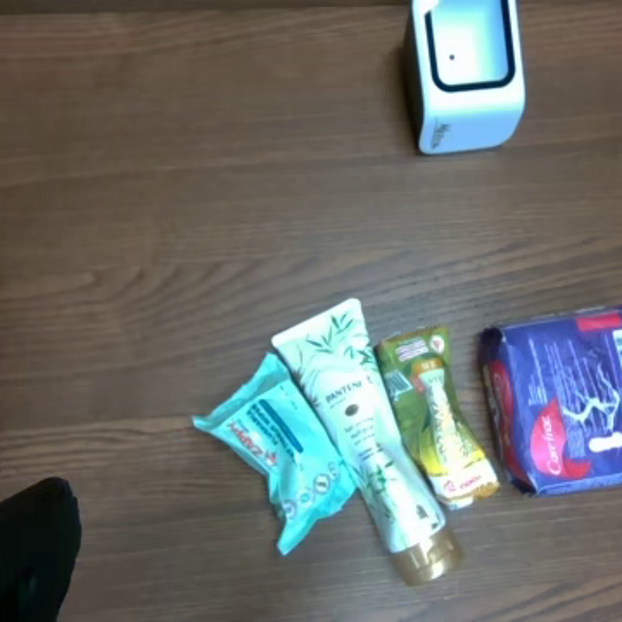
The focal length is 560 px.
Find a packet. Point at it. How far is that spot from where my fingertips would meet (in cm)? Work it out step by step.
Where the fingertips would meet: pixel (357, 511), depth ≈ 9.5 cm
Packet: pixel (263, 422), depth ≈ 41.8 cm
Ahead = object depth − fingertip depth = 41.8 − 9.5 = 32.3 cm
Right of the fingertips ≈ -7.3 cm
Down from the fingertips ≈ 4.8 cm
Straight-line distance = √(ahead² + right² + down²) = √(32.3² + (-7.3)² + 4.8²) = 33.5 cm
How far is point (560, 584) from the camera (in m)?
0.44
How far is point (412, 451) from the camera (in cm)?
42.2
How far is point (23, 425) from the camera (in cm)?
42.8
